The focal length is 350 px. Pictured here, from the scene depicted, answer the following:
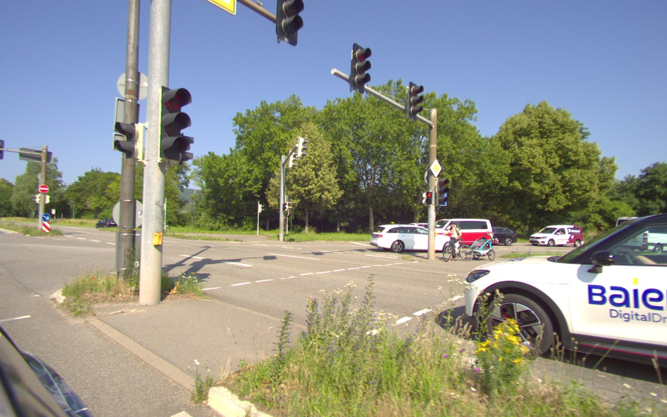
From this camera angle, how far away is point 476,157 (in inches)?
1560

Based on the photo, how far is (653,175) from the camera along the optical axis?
185 feet

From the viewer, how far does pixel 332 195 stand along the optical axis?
29.2m

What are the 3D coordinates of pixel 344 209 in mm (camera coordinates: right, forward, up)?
(1303, 42692, -151)

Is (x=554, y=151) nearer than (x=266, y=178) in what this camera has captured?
Yes

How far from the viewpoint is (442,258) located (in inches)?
586

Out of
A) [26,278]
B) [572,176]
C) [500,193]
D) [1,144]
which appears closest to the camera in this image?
[26,278]

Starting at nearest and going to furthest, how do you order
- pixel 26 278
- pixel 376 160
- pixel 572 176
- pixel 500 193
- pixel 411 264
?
pixel 26 278 < pixel 411 264 < pixel 572 176 < pixel 500 193 < pixel 376 160

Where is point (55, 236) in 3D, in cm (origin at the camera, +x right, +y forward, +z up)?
(-2021, 2491, -198)

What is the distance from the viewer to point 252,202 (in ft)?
159

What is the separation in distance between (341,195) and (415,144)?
511 inches

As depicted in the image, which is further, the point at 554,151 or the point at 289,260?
the point at 554,151

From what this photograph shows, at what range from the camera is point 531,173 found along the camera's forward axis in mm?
35868

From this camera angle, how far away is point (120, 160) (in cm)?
647

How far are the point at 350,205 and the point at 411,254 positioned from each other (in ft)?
78.6

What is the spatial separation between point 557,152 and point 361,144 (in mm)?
21175

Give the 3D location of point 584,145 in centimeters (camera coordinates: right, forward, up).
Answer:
(2702, 3786, 660)

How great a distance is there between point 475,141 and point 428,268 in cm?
3022

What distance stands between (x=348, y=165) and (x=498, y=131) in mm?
18562

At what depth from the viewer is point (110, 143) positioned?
650 centimetres

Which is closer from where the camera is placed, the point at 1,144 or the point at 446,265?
the point at 446,265

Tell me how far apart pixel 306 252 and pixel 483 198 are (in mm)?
31068

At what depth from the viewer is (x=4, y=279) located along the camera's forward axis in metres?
7.81
